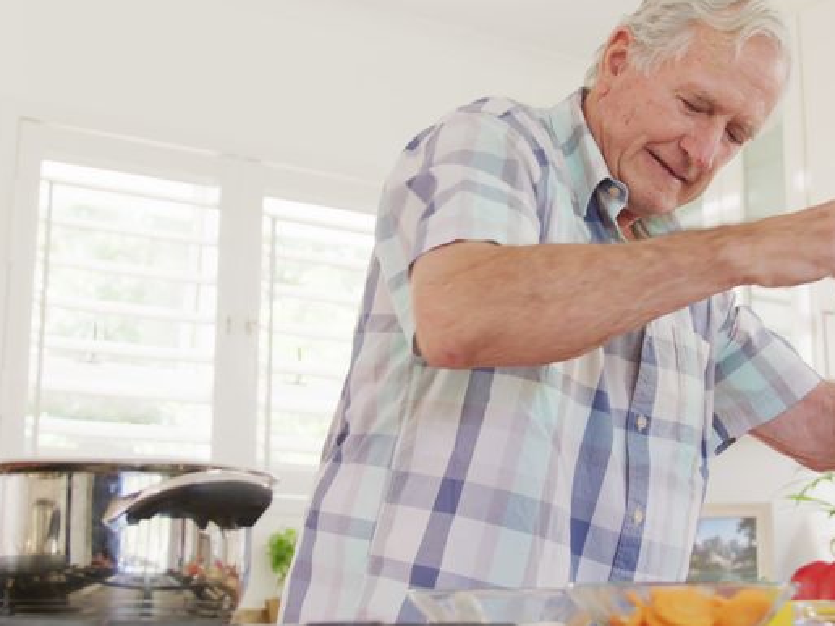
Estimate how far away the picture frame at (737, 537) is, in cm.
423.8
